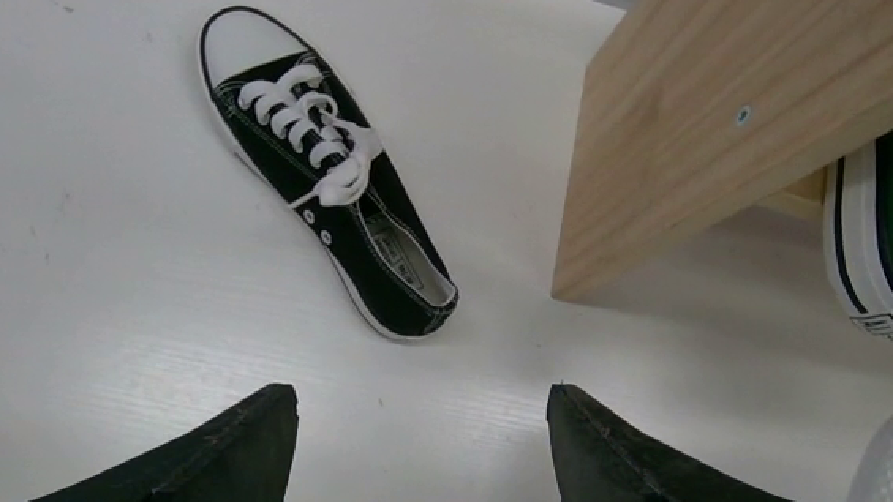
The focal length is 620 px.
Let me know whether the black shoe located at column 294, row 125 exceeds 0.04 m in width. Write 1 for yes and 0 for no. 1
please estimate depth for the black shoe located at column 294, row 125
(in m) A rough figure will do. 0.36 m.
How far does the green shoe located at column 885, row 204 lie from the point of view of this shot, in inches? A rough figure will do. 9 in.
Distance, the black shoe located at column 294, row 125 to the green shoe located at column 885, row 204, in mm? 296 mm.
